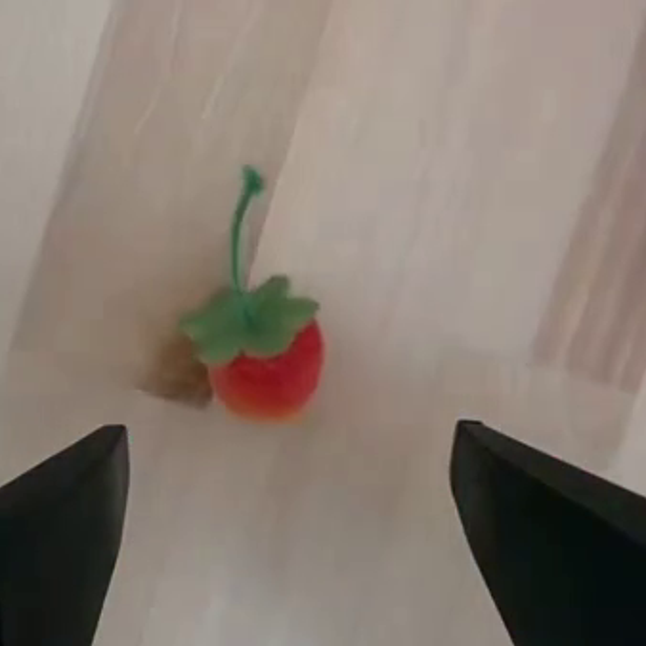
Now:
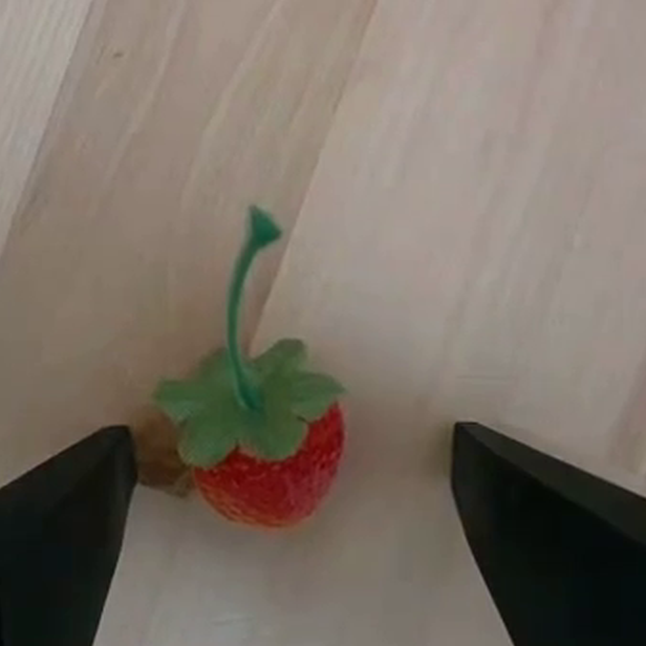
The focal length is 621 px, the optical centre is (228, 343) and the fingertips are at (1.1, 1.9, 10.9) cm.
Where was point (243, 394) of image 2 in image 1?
[244, 313]
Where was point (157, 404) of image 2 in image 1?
[180, 329]
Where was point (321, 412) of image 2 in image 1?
[304, 326]
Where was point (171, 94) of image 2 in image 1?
[172, 87]
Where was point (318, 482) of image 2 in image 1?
[306, 380]
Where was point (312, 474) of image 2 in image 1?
[301, 374]
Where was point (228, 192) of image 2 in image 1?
[222, 161]
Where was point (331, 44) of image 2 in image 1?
[295, 46]
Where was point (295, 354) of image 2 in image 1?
[282, 286]
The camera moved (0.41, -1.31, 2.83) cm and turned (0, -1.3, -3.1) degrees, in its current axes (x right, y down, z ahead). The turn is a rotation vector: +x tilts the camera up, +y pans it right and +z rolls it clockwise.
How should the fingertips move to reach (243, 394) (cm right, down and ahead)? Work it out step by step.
In image 1: (244, 313)
Lens distortion: small
Without the rotation = (244, 313) rotated by (0, 1.3, 3.1) degrees = (260, 314)
Disparity in y = 314 - 394 = -80 px
Pixels from centre = 314 - 343 = -29 px
Depth = (focal length · move down - pixels from centre · move ahead) / disparity = (621 · (-1.31) - (-29) · 2.83) / (-80) = (-813.51 - (-82.07)) / (-80) = -731.44 / (-80) = 9.1 cm
Right of the camera = (x - centre x) · depth / focal length = (243 - 228) · 9.1 / 621 = 0.2 cm
Down from the camera = (y - centre y) · depth / focal length = (394 - 343) · 9.1 / 621 = 0.7 cm
From the fingertips = (right, down, depth) - fingertips = (0.2, 0.7, 9.1) - (1.1, 1.9, 10.9) = (-0.9, -1.2, -1.8) cm
Would the fingertips close on that exact spot? maybe
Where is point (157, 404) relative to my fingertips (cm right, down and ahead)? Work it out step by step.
In image 1: (180, 329)
Lens distortion: small
Without the rotation = (180, 329) rotated by (0, 1.3, 3.1) degrees = (195, 327)
Disparity in y = 327 - 404 = -77 px
Pixels from centre = 327 - 343 = -16 px
Depth = (focal length · move down - pixels from centre · move ahead) / disparity = (621 · (-1.31) - (-16) · 2.83) / (-77) = (-813.51 - (-45.28)) / (-77) = -768.23 / (-77) = 10.0 cm
Right of the camera = (x - centre x) · depth / focal length = (157 - 228) · 10.0 / 621 = -1.1 cm
Down from the camera = (y - centre y) · depth / focal length = (404 - 343) · 10.0 / 621 = 1.0 cm
From the fingertips = (right, down, depth) - fingertips = (-1.1, 1.0, 10.0) - (1.1, 1.9, 10.9) = (-2.2, -0.9, -0.9) cm
Would the fingertips close on that exact spot? maybe
